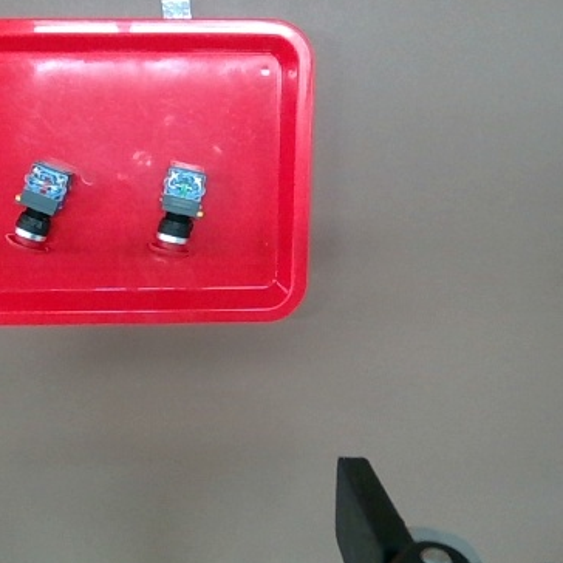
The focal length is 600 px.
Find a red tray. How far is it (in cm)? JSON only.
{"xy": [107, 98], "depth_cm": 52.8}
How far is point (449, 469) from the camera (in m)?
0.619
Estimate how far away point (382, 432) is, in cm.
60.7
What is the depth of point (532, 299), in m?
0.585
